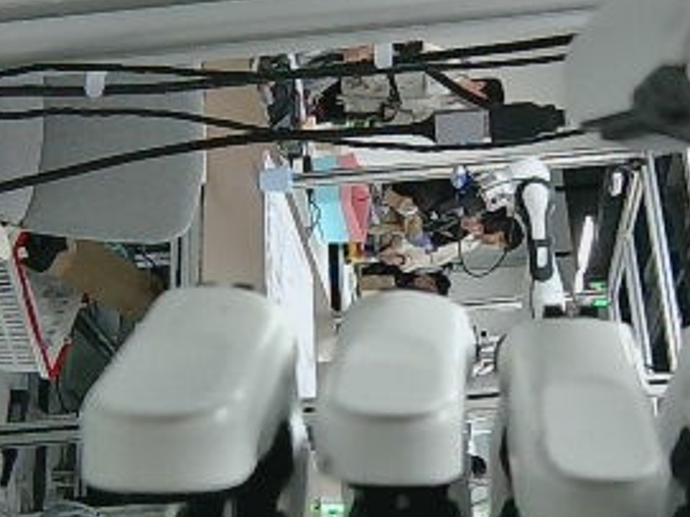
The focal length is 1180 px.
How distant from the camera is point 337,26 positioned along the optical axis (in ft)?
1.708

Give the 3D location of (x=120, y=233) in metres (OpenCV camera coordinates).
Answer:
(-0.333, -0.037, 1.788)

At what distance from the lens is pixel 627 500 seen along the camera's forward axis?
123mm

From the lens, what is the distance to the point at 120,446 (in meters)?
0.113

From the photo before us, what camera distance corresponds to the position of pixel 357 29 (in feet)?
1.708

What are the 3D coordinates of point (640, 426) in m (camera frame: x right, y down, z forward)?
(0.036, 0.021, 0.143)

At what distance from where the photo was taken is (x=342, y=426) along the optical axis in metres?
0.128

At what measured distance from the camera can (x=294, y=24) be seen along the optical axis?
0.520 metres

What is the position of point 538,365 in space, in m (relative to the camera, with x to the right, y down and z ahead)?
(0.024, 0.013, 0.144)

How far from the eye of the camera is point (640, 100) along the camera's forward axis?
17.5cm

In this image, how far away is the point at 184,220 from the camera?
1796 mm

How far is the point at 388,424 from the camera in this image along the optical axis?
0.126m

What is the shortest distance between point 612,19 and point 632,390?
0.151ft

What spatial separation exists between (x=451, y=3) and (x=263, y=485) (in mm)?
410
